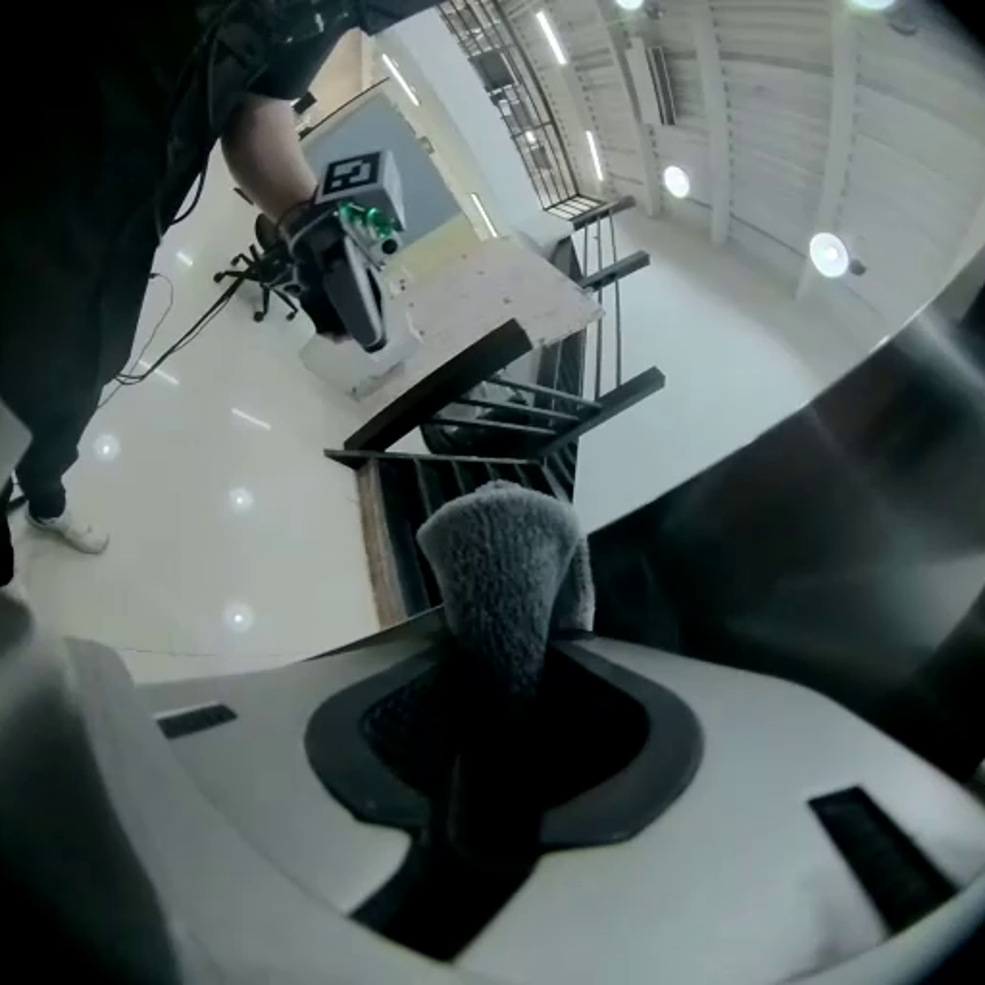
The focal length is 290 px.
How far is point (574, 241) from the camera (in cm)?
325.3
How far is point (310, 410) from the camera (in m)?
1.513
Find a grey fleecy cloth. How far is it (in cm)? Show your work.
Position in the image: (503, 549)
Edge pixels: (478, 490), (546, 650)
Apparent size = sqrt((546 - 478)**2 + (650 - 490)**2) = 174 px
Actual size ~ 5.6 cm
Distance = focal length * actual size / apparent size = 290 * 5.6 / 174 = 9.3 cm
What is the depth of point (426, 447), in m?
2.675
